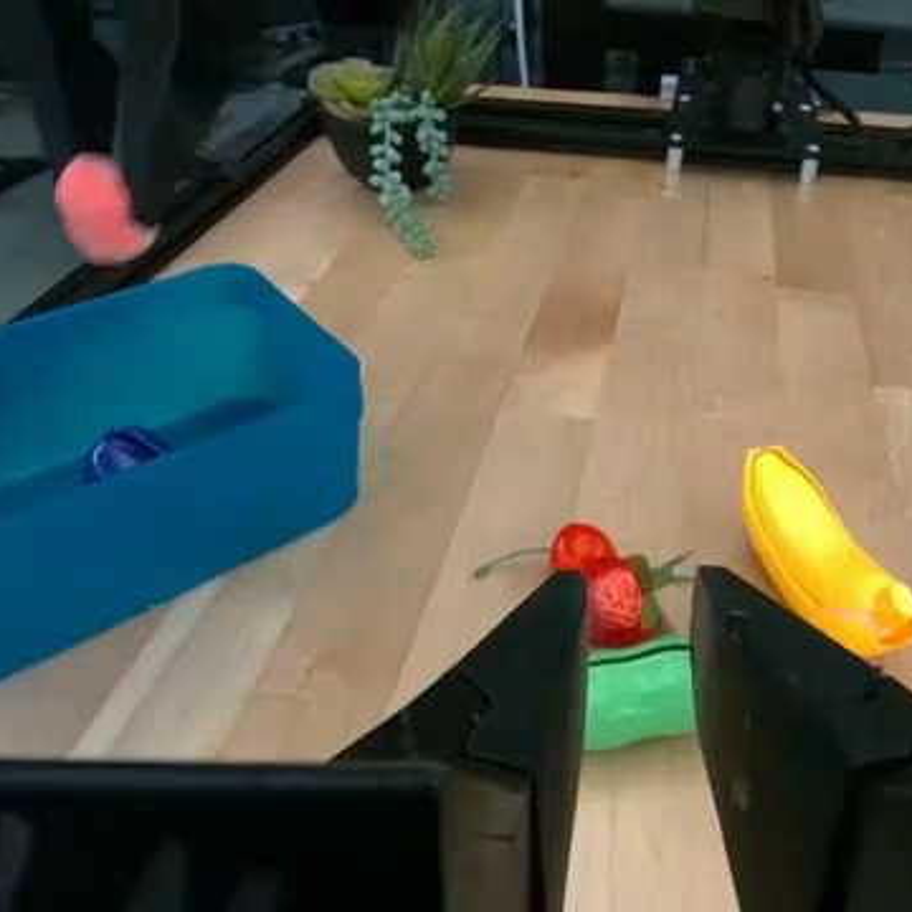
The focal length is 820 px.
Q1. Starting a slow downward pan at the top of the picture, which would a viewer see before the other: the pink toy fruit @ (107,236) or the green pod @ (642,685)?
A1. The pink toy fruit.

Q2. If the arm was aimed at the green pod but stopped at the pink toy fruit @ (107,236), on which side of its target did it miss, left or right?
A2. Left.

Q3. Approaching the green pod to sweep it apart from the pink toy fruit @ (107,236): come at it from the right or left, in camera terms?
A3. Left.

